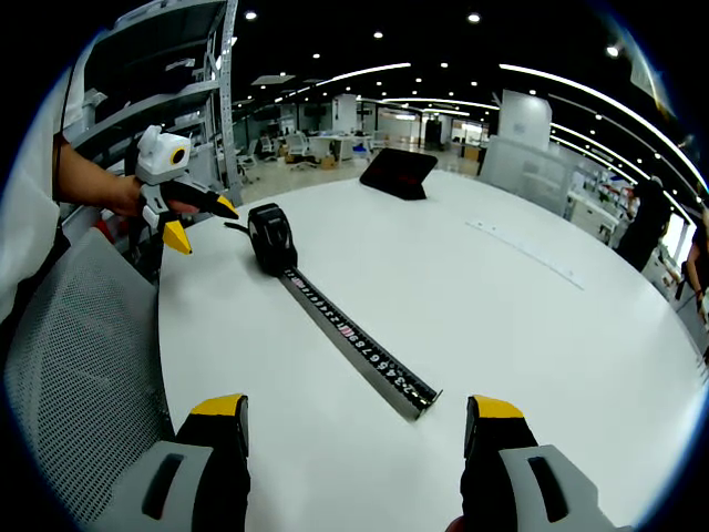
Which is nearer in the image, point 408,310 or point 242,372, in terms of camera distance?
point 242,372

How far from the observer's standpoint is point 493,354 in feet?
0.662

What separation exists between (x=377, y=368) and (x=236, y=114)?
6561mm

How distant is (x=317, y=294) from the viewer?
0.257 meters

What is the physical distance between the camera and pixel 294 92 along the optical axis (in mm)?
4421

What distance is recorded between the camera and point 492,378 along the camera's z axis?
18.0 cm

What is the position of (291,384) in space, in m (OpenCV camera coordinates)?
(-0.056, 0.087, 0.180)

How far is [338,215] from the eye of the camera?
44.8cm

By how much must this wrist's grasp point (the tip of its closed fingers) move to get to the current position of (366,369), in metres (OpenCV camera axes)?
(0.003, 0.012, 0.062)

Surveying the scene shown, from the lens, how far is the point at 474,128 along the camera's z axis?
450.1 cm

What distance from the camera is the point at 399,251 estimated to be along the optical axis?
0.346 metres

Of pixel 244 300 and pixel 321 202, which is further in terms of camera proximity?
pixel 321 202

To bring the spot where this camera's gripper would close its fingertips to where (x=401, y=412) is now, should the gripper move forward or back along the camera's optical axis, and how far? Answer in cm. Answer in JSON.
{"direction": "forward", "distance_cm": 3.6}

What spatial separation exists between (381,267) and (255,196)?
3.004 meters

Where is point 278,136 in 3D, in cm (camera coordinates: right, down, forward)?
(-196.1, -357.3, 476.7)

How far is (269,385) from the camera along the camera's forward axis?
0.178 metres

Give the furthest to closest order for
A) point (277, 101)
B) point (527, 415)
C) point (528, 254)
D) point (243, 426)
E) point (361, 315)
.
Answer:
point (277, 101)
point (528, 254)
point (361, 315)
point (527, 415)
point (243, 426)

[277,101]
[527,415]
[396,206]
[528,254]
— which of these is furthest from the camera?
[277,101]

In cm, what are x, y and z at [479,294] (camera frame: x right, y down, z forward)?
(15.5, 1.6, 27.2)

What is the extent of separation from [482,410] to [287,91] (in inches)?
265.63

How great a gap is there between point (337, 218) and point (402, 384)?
342mm

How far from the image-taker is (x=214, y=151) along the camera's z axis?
0.974 m

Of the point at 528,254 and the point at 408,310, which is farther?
the point at 528,254

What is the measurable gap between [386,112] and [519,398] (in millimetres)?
6559

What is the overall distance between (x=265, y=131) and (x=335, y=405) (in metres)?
6.409

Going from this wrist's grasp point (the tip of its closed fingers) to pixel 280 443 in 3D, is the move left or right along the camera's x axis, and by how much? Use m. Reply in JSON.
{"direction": "left", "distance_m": 0.061}

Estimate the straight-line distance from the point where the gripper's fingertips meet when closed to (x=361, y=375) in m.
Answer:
0.067
